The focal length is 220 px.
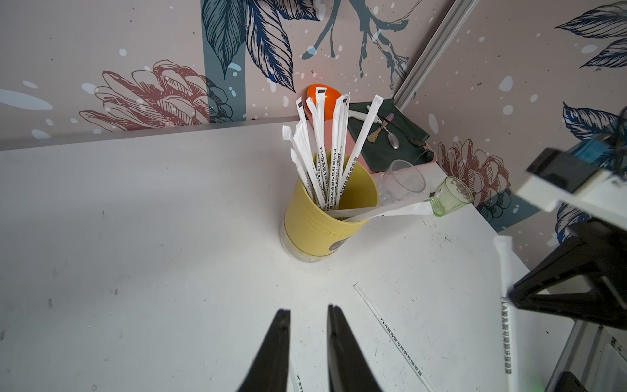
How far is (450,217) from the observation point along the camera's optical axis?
1.900 feet

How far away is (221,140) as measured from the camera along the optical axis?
0.484 meters

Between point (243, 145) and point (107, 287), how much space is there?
0.320 m

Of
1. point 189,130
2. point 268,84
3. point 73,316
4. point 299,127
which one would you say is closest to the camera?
point 299,127

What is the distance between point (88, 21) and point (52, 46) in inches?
2.52

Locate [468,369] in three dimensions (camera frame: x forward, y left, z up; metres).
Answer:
(0.375, -0.271, -0.284)

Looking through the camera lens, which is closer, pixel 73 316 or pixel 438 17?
pixel 73 316

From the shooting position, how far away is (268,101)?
1.901ft

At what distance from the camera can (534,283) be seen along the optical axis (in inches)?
8.31

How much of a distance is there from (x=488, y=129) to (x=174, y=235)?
0.811 meters

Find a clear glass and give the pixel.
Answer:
(404, 183)

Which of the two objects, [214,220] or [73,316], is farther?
[214,220]

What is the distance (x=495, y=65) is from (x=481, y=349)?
63.9 cm

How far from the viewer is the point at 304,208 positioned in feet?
0.940

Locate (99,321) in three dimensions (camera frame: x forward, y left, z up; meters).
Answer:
(0.269, 0.258, -0.150)

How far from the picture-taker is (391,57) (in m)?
0.696

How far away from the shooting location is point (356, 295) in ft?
1.266

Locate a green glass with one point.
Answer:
(451,195)

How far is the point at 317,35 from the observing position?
52.2 cm
